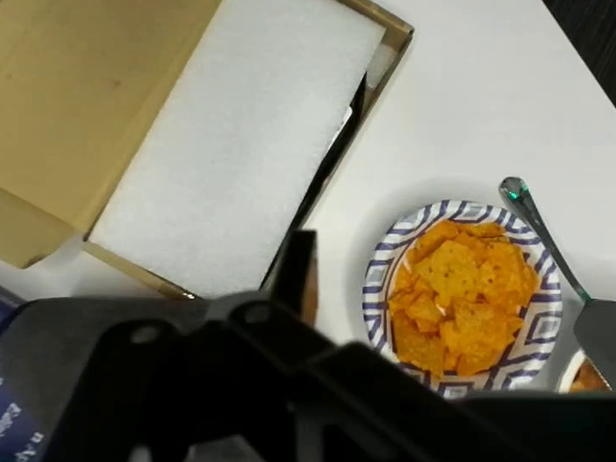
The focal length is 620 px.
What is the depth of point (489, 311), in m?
0.47
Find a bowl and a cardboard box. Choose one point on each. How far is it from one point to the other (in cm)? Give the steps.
Bowl: at (516, 368), depth ≈ 45.2 cm
Cardboard box: at (16, 76), depth ≈ 39.3 cm
Difference across the image ≈ 38.5 cm
Depth difference = 45.2 − 39.3 = 5.9 cm
Total distance = √(difference across the image² + depth difference²) = √(38.5² + 5.9²) = 38.9 cm
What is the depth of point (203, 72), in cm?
43.8
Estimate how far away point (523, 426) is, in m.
0.09
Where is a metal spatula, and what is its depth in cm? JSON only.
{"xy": [607, 327], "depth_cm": 43.4}
